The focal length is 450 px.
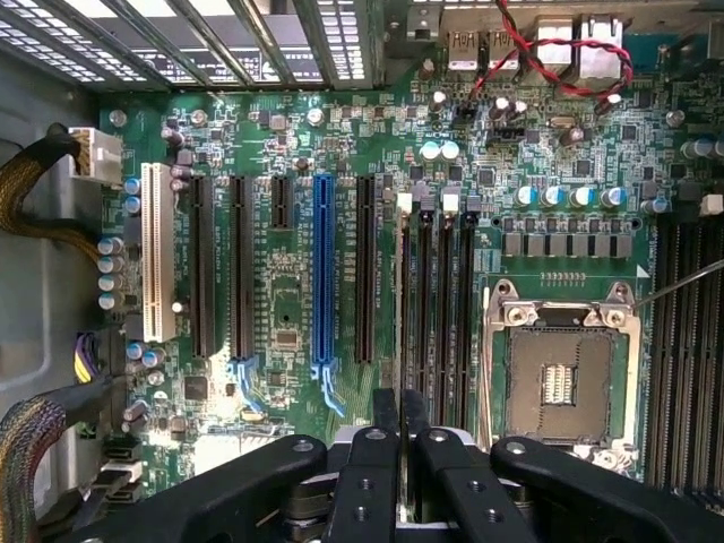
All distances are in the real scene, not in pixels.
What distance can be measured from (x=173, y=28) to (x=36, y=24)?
0.193 ft

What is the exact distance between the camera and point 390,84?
0.213 m

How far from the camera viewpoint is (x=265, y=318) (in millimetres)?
222

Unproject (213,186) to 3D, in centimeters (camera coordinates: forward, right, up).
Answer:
(21.9, -7.3, 4.5)

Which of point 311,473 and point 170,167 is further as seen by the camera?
point 170,167

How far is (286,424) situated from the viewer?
225 mm

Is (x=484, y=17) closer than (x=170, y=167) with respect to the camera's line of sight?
Yes

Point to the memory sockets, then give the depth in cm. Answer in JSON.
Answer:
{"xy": [444, 317], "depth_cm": 21.5}

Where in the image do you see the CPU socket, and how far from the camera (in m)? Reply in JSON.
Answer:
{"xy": [561, 373], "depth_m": 0.216}

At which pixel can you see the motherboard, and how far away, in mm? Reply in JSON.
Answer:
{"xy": [282, 306], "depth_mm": 222}

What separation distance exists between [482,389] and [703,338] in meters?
0.106

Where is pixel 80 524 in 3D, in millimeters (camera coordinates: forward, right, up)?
(199, -126, -112)

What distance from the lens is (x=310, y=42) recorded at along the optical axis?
0.164 meters

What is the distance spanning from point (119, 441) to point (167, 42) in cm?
19.1

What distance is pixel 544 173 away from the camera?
211 mm

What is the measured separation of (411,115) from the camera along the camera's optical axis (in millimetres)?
212

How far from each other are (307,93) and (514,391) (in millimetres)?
177

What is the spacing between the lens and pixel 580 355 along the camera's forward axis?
0.703 feet

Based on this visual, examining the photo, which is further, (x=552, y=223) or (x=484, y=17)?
(x=552, y=223)

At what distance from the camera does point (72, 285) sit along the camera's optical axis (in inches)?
8.32
